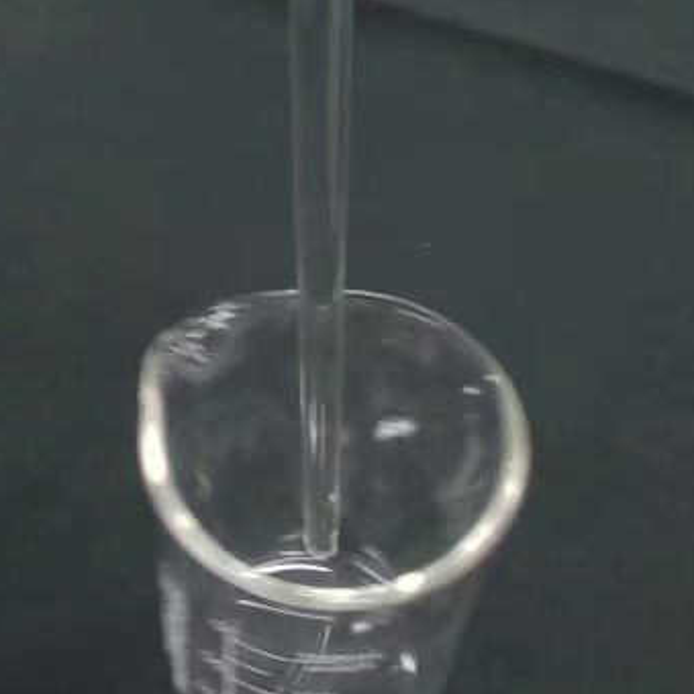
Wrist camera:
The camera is 278 millimetres above the table.
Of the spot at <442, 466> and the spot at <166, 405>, the spot at <166, 405> is higher.
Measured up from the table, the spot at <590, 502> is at 0 millimetres.
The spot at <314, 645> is 77 millimetres above the table.
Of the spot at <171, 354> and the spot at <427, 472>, the spot at <427, 472> is lower.
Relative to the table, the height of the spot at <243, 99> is 0 millimetres.
